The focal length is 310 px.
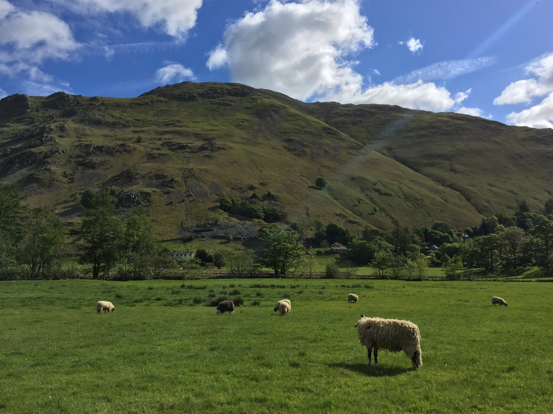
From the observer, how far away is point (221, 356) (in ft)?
42.8

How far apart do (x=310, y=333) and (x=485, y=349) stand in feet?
26.9

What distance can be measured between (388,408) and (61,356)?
1370cm

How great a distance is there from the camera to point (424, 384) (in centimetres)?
933

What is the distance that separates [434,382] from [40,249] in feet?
233

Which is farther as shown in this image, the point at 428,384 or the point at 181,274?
the point at 181,274

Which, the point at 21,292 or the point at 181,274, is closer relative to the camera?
the point at 21,292

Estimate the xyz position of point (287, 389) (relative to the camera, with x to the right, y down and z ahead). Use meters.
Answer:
(0.31, 5.44, 9.25)

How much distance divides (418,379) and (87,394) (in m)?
10.2

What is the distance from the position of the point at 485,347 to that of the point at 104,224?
73053mm

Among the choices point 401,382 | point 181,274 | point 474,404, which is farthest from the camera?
point 181,274

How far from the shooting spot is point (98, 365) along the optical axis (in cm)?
1233

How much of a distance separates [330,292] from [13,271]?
54.4 meters

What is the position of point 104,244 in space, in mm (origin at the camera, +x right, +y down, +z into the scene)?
(-37835, 8271, 68967)

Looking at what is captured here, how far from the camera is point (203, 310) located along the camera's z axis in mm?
27195

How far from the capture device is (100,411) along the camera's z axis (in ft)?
26.9

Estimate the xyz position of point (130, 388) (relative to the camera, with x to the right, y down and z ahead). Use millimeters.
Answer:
(-4578, 5716, 9788)

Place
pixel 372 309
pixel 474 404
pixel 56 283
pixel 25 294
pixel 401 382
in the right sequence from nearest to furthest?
pixel 474 404 < pixel 401 382 < pixel 372 309 < pixel 25 294 < pixel 56 283

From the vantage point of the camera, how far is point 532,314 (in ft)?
84.1

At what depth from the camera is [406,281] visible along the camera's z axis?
218ft

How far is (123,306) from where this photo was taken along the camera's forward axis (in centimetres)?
3088

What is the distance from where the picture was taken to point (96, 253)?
67.5 m
